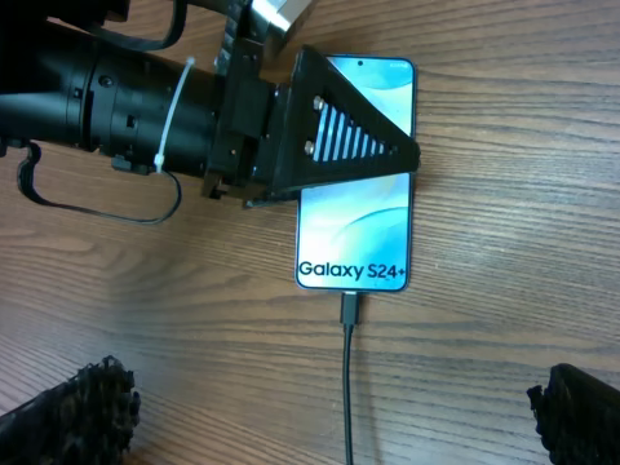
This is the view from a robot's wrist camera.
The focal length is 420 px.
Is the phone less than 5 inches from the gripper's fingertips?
No.
